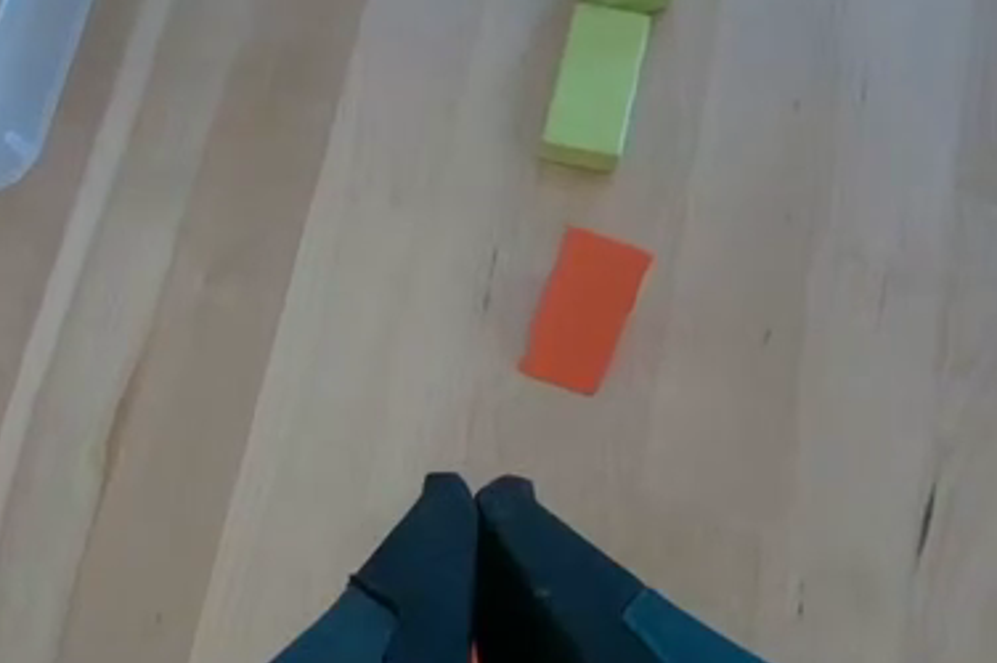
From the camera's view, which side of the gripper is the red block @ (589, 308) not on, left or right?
left
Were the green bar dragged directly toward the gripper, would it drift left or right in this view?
left
